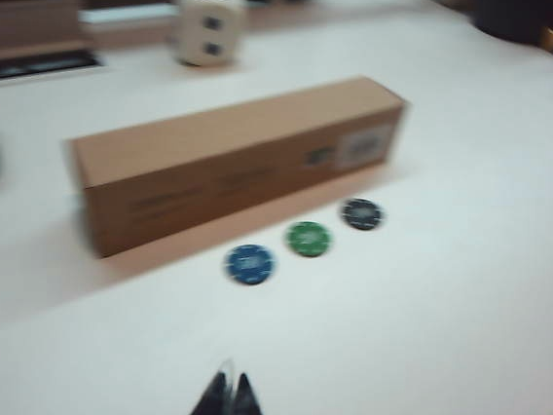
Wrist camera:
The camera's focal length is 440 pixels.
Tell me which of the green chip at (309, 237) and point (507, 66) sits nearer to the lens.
the green chip at (309, 237)
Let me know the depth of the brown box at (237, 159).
34.6 cm
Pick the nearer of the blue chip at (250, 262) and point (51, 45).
the blue chip at (250, 262)
